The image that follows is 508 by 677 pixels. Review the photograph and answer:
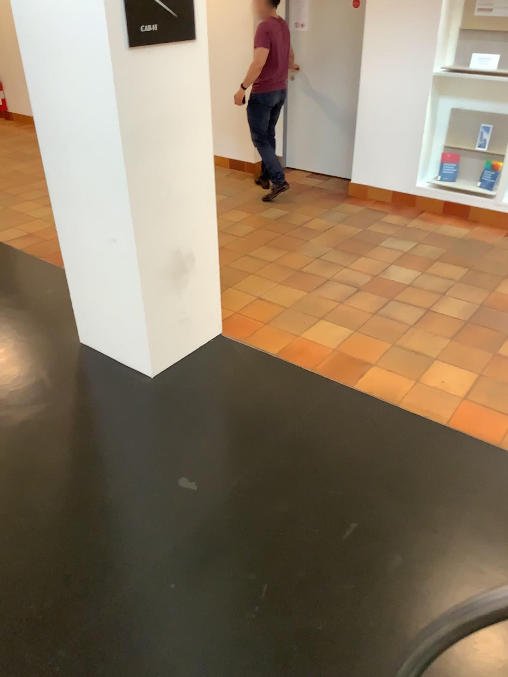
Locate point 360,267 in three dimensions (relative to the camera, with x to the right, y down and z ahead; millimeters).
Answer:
(799, -479, 4199)

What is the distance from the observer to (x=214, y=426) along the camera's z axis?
8.93ft

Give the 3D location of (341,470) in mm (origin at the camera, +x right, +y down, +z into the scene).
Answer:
(387, 611, 2459)

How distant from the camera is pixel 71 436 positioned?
104 inches

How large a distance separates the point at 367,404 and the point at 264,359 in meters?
0.66

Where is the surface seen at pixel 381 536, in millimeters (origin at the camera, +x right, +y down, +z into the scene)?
(493, 792, 2162)

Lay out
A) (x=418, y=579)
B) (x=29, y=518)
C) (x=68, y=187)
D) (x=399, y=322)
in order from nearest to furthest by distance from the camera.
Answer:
1. (x=418, y=579)
2. (x=29, y=518)
3. (x=68, y=187)
4. (x=399, y=322)

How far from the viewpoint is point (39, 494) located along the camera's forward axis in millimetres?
2336

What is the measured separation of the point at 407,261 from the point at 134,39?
2683 mm

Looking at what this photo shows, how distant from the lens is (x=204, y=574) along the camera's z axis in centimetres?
203

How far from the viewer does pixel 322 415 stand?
109 inches

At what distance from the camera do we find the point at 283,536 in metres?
2.17

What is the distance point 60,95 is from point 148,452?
5.39 feet

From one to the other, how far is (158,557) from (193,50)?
2.16 m

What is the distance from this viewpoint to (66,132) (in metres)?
2.57

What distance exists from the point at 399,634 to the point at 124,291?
192 centimetres

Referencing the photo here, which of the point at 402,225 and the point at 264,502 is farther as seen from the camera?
the point at 402,225

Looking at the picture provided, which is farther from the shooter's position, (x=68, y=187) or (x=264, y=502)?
(x=68, y=187)

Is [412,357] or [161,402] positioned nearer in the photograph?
[161,402]

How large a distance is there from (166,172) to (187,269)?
0.56m

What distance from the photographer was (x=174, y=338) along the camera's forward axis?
3.08 m

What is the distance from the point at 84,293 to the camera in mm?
3074

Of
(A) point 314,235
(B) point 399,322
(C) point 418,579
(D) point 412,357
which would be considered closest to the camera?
(C) point 418,579
